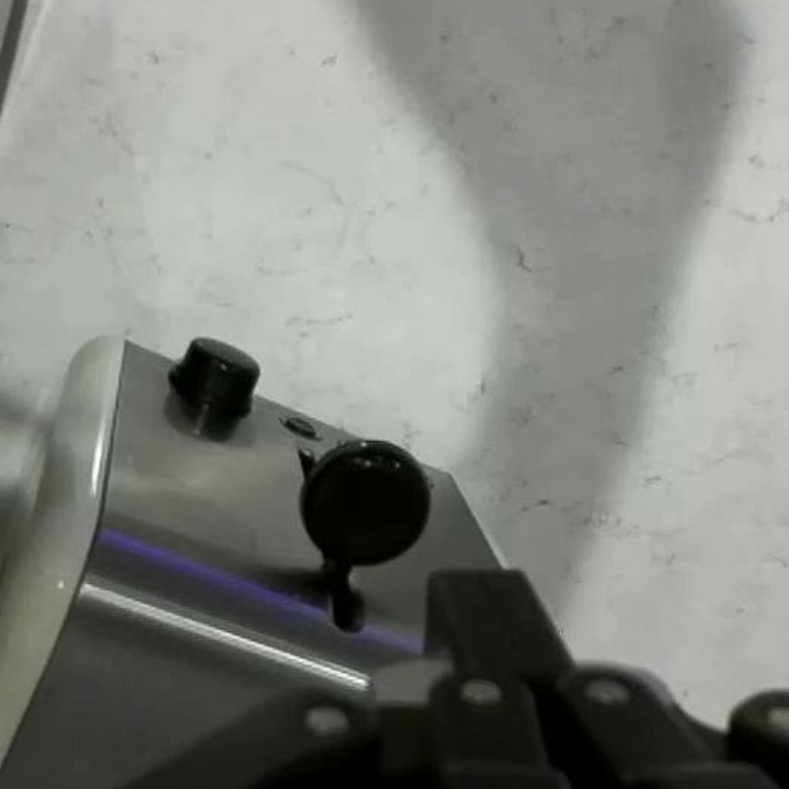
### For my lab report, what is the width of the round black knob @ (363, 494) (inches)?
1.2 inches

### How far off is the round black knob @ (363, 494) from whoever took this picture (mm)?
268 millimeters

